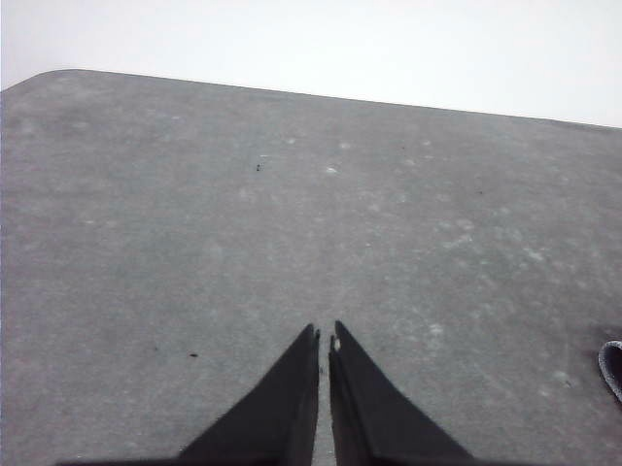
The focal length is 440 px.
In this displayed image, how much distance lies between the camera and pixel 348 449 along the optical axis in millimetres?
85

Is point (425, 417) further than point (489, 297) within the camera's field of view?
No

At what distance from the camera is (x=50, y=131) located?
0.48 meters

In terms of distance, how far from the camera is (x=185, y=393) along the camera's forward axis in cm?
23.3

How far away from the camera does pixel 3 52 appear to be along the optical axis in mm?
663

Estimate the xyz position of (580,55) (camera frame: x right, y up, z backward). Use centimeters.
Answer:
(38.5, 26.5, -66.4)

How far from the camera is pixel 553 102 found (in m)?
0.70

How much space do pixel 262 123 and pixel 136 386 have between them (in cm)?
41.0

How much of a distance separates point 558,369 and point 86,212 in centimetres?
36.3

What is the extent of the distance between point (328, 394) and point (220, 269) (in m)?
0.22

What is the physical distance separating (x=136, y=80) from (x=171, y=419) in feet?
1.95

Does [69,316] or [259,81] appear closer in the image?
[69,316]

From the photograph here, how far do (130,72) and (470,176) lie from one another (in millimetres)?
527

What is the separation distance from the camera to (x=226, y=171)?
451 millimetres

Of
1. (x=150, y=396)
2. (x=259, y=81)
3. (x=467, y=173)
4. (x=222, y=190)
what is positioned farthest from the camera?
(x=259, y=81)

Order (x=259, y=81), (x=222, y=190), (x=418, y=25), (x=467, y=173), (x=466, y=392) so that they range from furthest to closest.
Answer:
1. (x=259, y=81)
2. (x=418, y=25)
3. (x=467, y=173)
4. (x=222, y=190)
5. (x=466, y=392)

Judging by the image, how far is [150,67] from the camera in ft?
2.22

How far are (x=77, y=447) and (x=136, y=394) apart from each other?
34mm

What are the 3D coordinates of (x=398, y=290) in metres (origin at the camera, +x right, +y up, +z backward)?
(0.055, -0.043, -0.323)

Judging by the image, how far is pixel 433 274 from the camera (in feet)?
1.13

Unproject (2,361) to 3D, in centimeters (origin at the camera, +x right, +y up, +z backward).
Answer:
(-17.1, -6.9, -23.6)

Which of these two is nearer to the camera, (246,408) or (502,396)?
(246,408)

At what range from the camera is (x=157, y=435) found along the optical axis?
21.2 centimetres
